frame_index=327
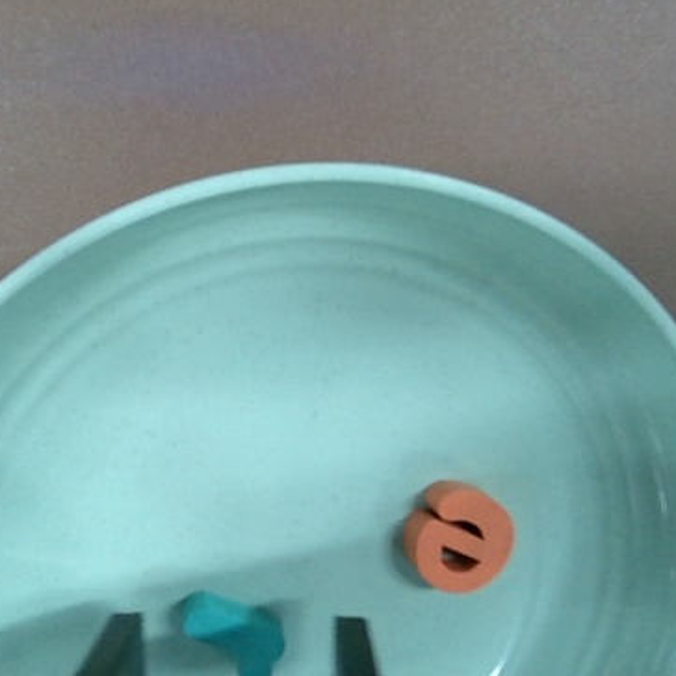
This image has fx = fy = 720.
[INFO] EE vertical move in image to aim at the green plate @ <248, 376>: up
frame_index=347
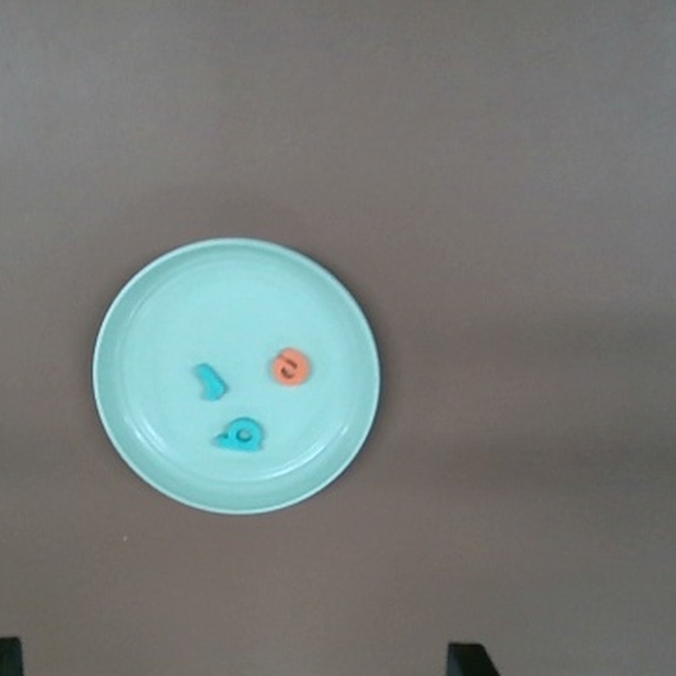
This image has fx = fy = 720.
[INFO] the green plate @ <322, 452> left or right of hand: right
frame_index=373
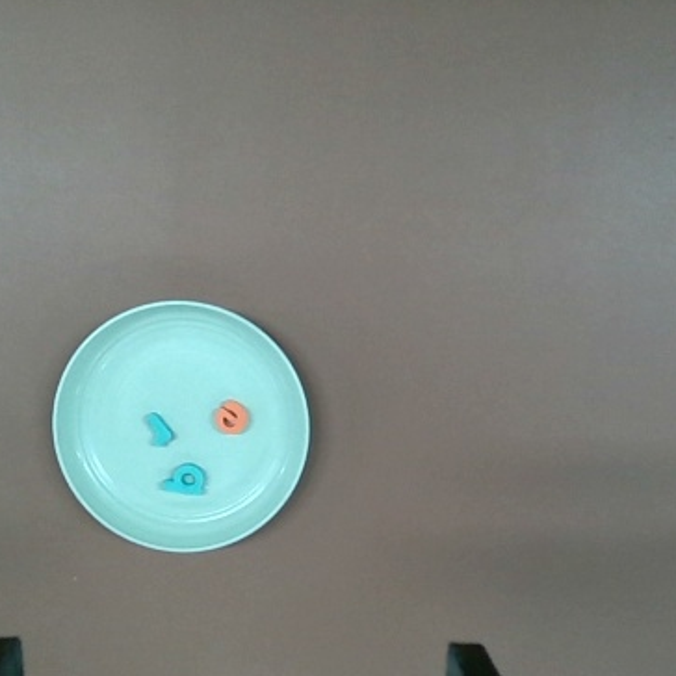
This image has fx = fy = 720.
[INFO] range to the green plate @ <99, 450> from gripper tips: 439mm
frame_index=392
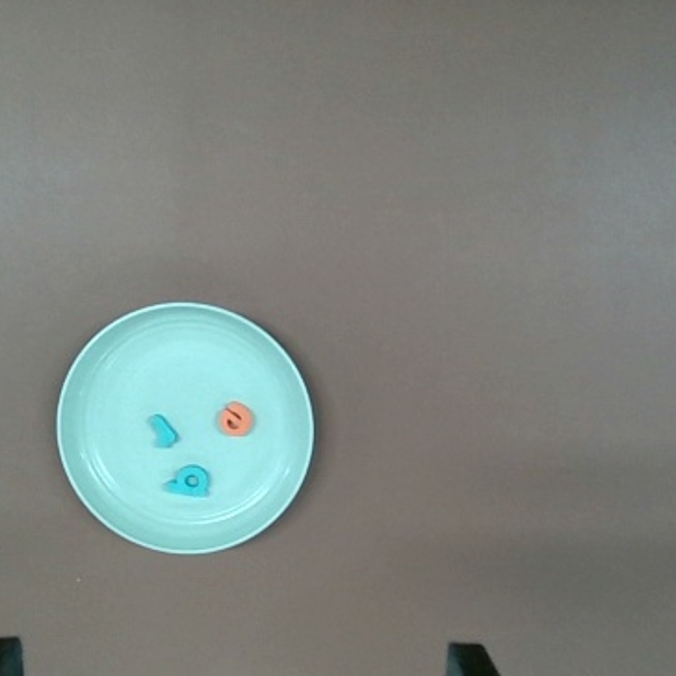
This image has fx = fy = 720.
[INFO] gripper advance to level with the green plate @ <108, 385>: 413mm
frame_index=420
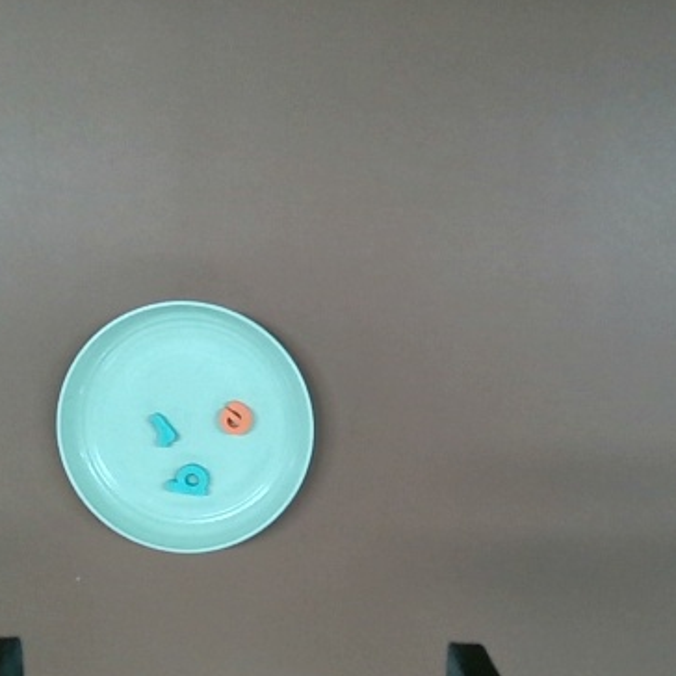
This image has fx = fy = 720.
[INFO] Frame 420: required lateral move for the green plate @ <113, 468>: left
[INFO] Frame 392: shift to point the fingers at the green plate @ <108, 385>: 128mm to the left, then 21mm up
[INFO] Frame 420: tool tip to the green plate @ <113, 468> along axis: 416mm
